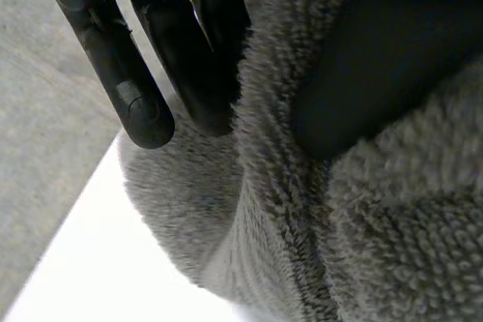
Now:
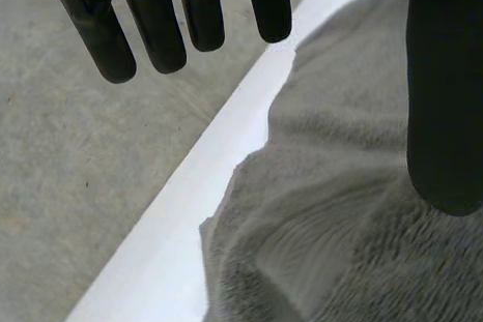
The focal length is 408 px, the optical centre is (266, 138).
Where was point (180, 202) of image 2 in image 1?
[91, 221]
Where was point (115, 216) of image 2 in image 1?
[17, 247]
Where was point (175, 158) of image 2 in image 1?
[86, 169]
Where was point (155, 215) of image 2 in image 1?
[65, 240]
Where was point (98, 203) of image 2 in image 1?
out of view
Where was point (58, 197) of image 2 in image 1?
out of view
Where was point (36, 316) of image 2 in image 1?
out of view
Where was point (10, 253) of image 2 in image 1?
out of view
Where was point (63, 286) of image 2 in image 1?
out of view
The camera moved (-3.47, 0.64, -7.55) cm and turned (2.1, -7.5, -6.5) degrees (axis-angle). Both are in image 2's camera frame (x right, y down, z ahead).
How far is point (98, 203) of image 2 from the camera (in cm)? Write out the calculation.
Same point in image 1: out of view, so can't triangulate
Depth by eye ≈ 64.3 cm
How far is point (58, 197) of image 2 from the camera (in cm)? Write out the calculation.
Same point in image 1: out of view, so can't triangulate
Depth by eye ≈ 61.4 cm
